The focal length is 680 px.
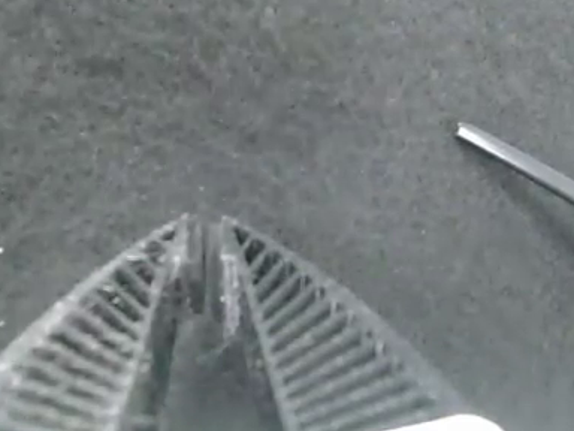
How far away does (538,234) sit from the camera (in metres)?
0.164

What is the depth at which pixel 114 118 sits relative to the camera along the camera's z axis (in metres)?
0.144

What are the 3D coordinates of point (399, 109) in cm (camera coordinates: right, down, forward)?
(2.7, -2.5, 16.0)

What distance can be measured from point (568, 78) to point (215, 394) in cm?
11.5

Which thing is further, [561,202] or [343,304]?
[561,202]

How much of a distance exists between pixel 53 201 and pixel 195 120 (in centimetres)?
3.4

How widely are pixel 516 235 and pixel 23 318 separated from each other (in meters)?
0.110

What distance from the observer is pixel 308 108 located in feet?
0.506

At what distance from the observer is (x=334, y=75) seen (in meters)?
0.157

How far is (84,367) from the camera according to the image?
0.304 ft

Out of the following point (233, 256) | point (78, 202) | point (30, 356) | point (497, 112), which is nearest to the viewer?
point (30, 356)

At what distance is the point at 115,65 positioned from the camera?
0.477 feet

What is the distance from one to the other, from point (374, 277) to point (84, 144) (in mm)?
70

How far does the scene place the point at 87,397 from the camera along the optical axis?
0.089 meters

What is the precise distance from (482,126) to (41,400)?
118mm

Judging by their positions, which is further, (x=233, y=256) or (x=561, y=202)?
(x=561, y=202)

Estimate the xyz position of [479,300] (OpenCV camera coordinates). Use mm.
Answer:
(43, 19, 159)

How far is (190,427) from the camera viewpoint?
137mm

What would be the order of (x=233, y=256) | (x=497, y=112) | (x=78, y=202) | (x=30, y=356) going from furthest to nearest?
(x=497, y=112), (x=78, y=202), (x=233, y=256), (x=30, y=356)

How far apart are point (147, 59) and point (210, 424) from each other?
0.077m

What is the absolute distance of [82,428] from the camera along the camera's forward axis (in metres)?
0.085

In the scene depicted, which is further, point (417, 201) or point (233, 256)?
point (417, 201)

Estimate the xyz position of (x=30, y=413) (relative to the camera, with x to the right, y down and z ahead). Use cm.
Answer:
(-3.2, 2.4, 8.6)
